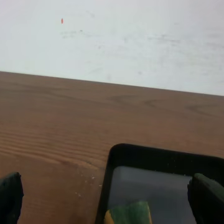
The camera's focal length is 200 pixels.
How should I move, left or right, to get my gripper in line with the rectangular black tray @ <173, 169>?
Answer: right
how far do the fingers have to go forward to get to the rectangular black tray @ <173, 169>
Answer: 17.4 cm
